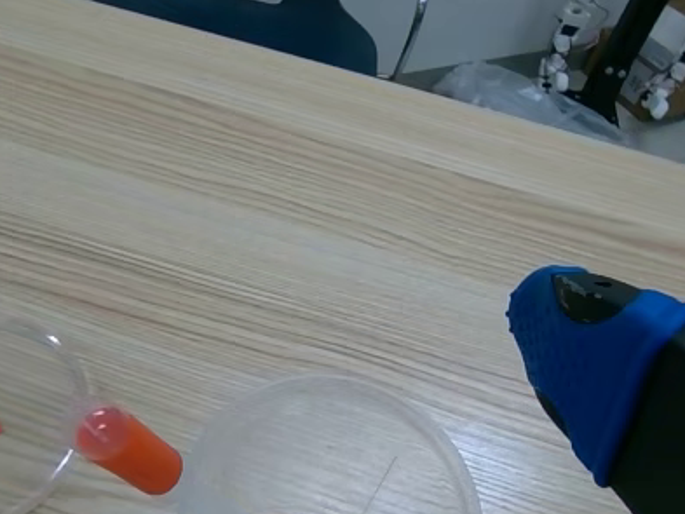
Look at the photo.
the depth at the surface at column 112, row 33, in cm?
43 centimeters
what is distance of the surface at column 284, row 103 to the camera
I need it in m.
0.42 meters
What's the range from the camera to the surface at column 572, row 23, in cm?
157 centimeters
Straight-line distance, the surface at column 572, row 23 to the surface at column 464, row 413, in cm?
148 centimeters
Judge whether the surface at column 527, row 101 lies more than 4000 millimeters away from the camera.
Nope
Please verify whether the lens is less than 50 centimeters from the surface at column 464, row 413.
Yep
